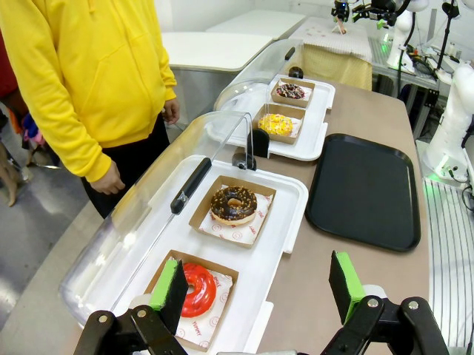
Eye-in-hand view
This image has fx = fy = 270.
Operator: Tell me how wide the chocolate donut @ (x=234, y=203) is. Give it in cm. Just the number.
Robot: 8.9
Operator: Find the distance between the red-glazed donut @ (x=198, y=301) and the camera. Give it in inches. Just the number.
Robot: 15.1
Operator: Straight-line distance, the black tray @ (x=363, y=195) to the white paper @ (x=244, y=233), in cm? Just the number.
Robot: 29.0
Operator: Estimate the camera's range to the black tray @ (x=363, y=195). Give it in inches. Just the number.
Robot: 22.4
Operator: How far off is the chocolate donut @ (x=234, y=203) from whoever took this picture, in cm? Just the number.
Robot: 53.1
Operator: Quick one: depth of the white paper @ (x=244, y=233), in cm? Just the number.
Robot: 50.7
